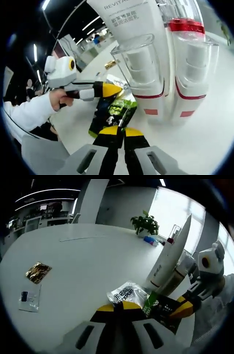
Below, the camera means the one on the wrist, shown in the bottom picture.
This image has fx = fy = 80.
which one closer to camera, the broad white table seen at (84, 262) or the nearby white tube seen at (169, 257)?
nearby white tube

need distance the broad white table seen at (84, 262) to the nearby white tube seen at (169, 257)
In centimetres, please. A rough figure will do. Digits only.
20

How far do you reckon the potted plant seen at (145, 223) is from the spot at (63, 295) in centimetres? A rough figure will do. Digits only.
95

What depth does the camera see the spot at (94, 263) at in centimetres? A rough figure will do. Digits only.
21

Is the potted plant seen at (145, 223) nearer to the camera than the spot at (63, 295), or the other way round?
spot at (63, 295)

